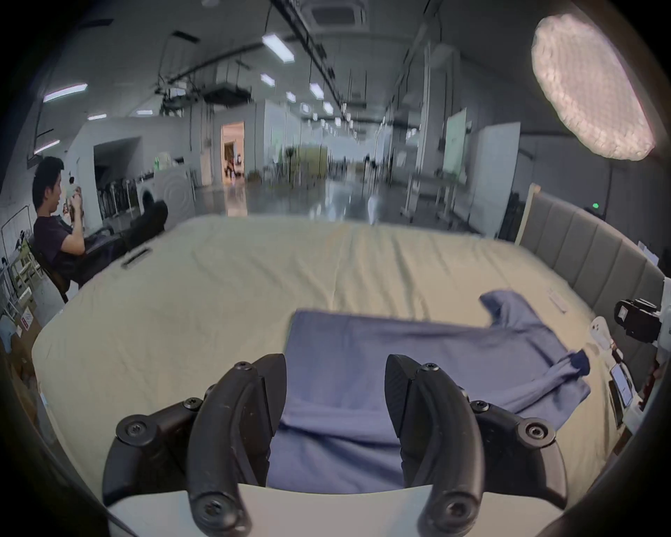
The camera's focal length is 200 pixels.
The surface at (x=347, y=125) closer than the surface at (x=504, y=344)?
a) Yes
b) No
b
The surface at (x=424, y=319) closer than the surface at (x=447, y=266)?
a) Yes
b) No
a
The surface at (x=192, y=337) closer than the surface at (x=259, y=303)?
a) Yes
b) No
a
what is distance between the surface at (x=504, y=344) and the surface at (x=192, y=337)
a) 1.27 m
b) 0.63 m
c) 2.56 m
b
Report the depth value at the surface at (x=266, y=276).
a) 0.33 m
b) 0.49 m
b
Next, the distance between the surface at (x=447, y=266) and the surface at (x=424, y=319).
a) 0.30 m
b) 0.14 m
a
